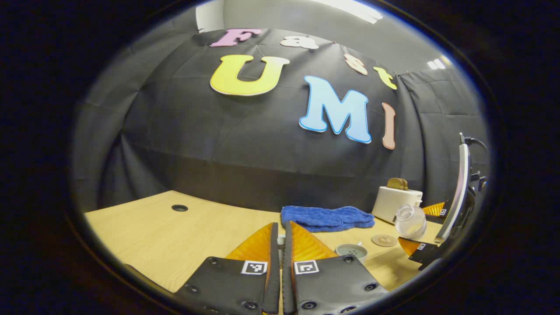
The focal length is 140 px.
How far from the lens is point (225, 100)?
49.1 centimetres

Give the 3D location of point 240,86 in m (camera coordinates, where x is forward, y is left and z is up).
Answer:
(0.491, 0.165, 0.354)

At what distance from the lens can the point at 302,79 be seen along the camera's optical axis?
56.0cm

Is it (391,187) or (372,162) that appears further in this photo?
(372,162)

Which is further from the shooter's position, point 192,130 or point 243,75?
point 243,75

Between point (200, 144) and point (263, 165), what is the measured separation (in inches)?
10.49

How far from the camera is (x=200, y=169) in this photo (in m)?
0.484

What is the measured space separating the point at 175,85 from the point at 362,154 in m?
0.997

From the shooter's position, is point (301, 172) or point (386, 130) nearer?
point (301, 172)

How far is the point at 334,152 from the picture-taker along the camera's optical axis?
0.566 metres

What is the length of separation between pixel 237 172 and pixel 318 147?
0.339 metres

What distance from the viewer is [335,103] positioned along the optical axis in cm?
57.7

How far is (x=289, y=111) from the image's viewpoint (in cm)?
54.3

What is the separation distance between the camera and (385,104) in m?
0.638

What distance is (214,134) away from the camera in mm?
489

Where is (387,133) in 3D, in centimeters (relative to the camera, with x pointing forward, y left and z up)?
(62.6, -62.9, 18.8)

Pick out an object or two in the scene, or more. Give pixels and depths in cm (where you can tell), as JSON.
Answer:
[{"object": "small white teapot lid", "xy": [280, 239]}, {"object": "white toaster", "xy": [396, 204]}, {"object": "folded blue towel", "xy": [326, 218], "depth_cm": 43.9}, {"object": "round coaster", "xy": [384, 240], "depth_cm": 26.9}, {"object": "wooden table", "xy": [152, 236]}]

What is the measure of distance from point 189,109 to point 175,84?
23.0cm
